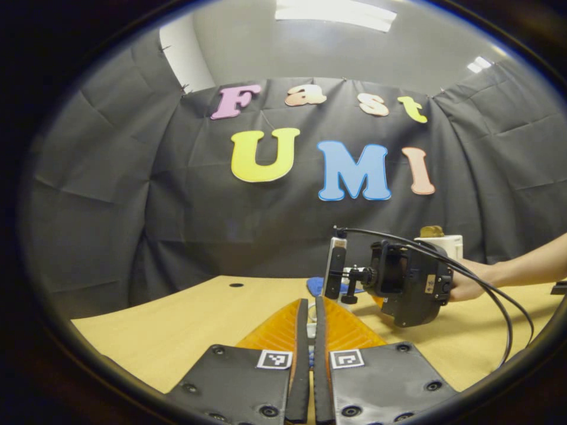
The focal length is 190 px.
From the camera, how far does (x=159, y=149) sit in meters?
0.94

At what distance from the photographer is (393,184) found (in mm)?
814

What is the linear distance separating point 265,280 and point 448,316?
0.70 m

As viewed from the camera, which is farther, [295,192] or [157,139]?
[157,139]

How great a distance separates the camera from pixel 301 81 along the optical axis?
1.01m

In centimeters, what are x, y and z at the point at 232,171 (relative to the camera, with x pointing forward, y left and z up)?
(86.9, 25.0, 22.4)

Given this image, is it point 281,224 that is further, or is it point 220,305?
point 281,224

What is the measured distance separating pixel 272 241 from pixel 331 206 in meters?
0.32

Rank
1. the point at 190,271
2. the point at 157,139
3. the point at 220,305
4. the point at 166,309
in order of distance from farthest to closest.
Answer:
1. the point at 157,139
2. the point at 190,271
3. the point at 220,305
4. the point at 166,309

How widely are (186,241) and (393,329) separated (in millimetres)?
896

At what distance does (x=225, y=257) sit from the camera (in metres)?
0.83

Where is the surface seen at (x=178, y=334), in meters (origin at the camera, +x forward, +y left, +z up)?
(0.253, 0.223, -0.270)

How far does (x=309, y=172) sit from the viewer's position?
0.84 metres

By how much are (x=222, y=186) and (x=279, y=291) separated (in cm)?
58.2

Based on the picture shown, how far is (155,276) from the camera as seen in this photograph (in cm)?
79.3

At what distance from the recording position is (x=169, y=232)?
829 mm

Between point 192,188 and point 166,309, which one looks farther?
point 192,188

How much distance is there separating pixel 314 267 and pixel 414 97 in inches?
61.05

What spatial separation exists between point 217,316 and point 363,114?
1.26 meters

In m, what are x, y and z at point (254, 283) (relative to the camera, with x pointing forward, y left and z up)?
(0.721, 0.128, -0.330)

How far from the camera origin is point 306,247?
80.8 centimetres

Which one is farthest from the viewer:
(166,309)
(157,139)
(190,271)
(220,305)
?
(157,139)

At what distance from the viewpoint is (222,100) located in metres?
1.01
